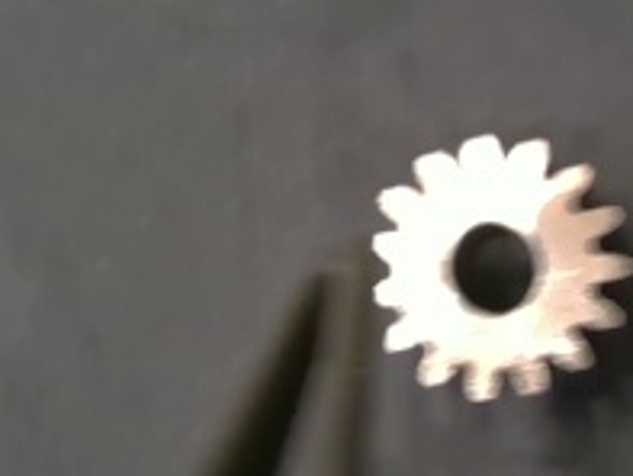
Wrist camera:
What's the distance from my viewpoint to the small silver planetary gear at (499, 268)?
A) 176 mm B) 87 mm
A

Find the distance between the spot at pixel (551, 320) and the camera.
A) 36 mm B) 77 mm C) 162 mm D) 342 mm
C

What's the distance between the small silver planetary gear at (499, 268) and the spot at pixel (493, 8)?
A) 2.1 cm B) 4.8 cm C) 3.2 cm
B

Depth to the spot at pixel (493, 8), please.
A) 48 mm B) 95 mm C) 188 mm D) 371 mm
C

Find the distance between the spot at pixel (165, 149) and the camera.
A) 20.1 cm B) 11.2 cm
A

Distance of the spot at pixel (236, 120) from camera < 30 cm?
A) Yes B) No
A

